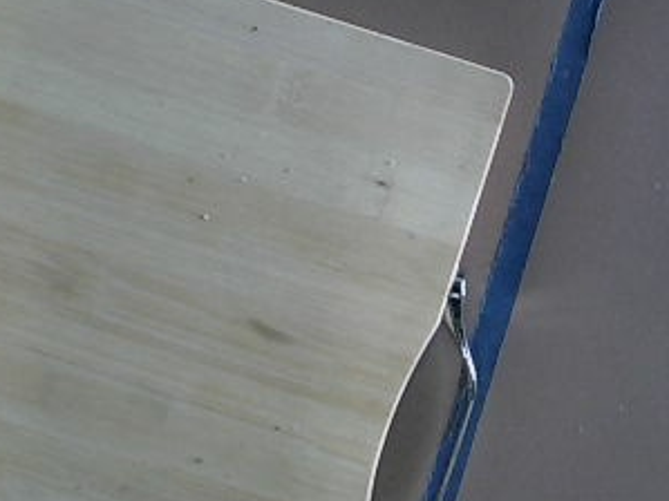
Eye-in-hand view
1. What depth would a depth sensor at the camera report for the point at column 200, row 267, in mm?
329 millimeters
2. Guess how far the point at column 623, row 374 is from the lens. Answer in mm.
331 millimeters
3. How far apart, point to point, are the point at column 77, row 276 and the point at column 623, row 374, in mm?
177 millimeters
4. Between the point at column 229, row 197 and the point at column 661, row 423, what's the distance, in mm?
157 millimeters
